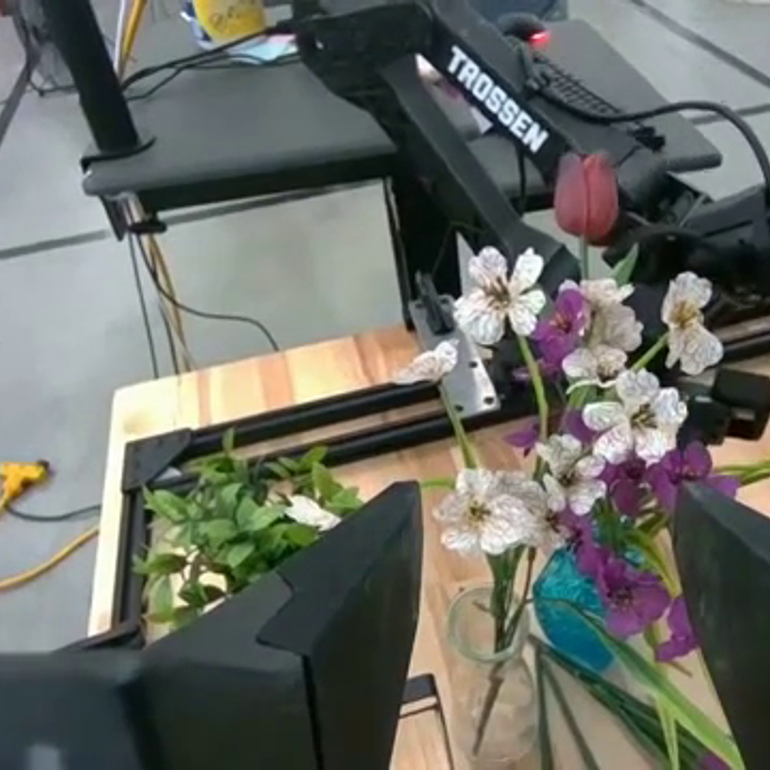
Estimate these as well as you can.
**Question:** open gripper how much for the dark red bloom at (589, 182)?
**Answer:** Approximately 4.4cm

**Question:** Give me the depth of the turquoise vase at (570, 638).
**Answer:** Approximately 49.6cm

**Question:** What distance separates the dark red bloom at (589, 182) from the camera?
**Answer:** Approximately 47.2cm

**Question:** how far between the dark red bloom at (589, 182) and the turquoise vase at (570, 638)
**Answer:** Approximately 32.0cm

